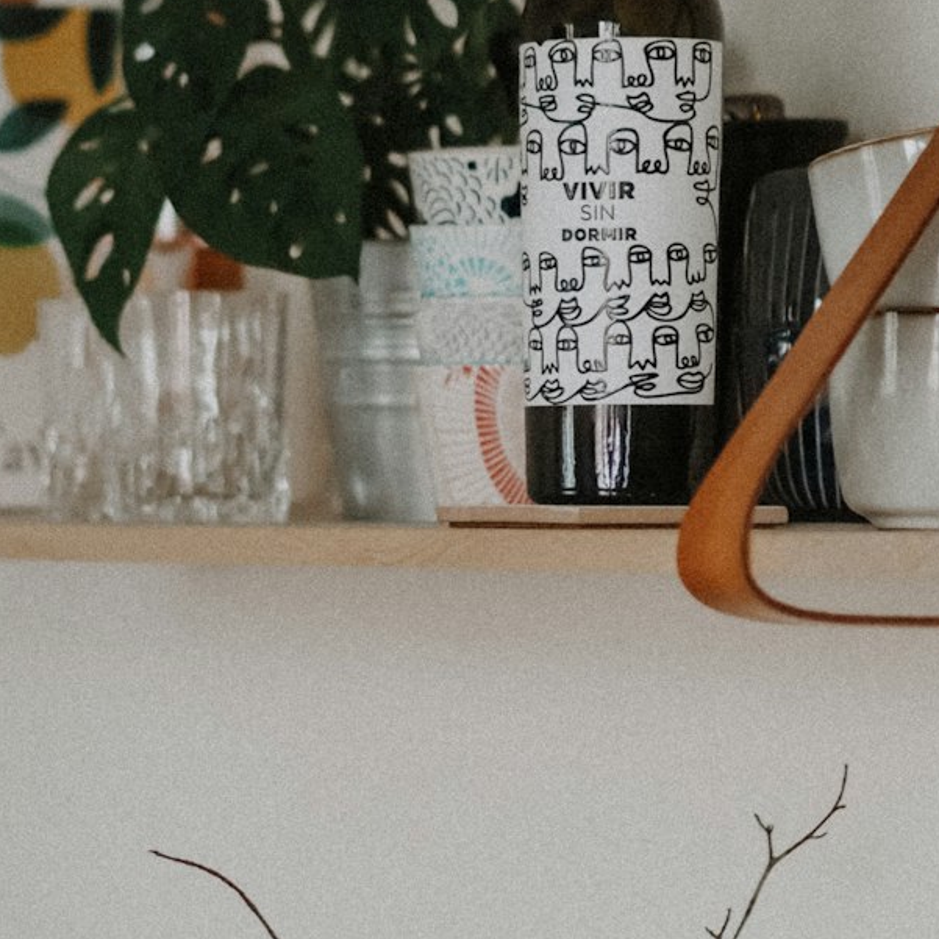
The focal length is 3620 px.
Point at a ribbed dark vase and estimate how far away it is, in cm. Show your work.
Position in the image: (785, 310)
Endpoints: (777, 127), (794, 517)
Size in the image = sqrt((794 - 777)^2 + (517 - 127)^2) = 390 px
True size: about 14.2 cm
Depth = focal length * true size / size in the image = 3620 * 14.2 / 390 = 131.8 cm
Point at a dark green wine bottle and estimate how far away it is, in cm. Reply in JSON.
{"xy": [621, 167], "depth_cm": 129.7}
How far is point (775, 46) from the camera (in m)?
1.498
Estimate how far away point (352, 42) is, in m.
1.486
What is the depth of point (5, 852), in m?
1.931
